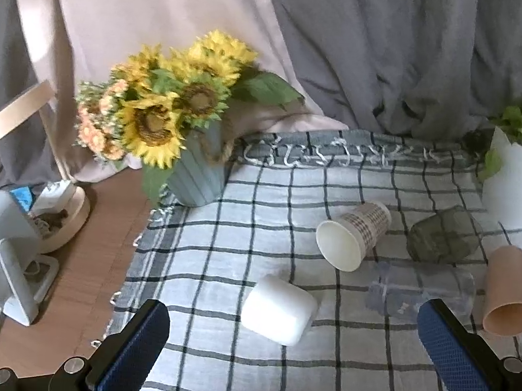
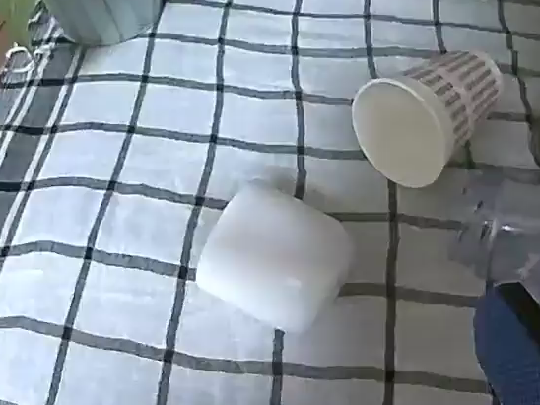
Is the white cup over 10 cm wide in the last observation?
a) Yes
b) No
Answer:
b)
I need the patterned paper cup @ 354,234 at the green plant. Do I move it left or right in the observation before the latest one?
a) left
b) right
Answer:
b)
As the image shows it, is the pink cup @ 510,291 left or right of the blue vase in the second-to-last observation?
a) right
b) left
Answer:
a)
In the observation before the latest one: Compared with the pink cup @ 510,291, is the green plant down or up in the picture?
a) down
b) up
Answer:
b)
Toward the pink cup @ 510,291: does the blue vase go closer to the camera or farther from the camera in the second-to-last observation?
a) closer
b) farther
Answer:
a)
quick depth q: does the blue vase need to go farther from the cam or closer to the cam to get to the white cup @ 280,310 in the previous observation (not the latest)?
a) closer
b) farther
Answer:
a)
